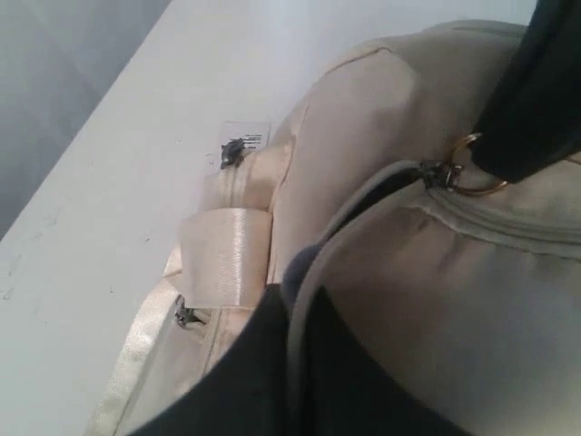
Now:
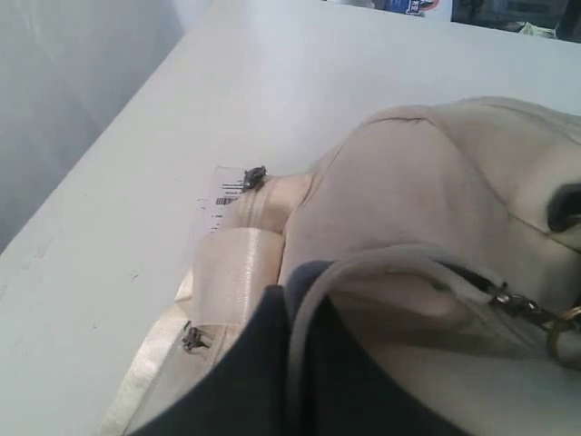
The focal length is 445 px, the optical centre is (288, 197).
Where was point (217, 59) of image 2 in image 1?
[213, 9]
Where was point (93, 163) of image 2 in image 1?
[94, 128]
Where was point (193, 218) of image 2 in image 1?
[201, 177]
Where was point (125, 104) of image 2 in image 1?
[123, 64]
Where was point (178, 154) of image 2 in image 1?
[180, 113]
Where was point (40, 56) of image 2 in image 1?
[28, 18]
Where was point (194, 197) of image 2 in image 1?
[200, 155]
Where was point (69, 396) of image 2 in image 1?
[91, 360]
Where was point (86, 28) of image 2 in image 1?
out of view
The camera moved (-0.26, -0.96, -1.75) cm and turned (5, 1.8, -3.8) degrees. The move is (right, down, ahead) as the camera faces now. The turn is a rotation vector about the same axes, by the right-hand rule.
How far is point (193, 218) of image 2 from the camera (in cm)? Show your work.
In image 1: (201, 177)
Lens distortion: small
Without the rotation = (201, 177) rotated by (-5, -1.8, 3.8) degrees = (187, 210)
Parallax in y = 210 - 218 = -8 px, too small to triangulate
Estimated depth ≈ 47.4 cm
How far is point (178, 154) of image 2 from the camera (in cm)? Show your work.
In image 1: (180, 113)
Lens distortion: small
Without the rotation = (180, 113) rotated by (-5, -1.8, 3.8) degrees = (171, 145)
Parallax in y = 145 - 154 = -9 px, too small to triangulate
Estimated depth ≈ 53.9 cm
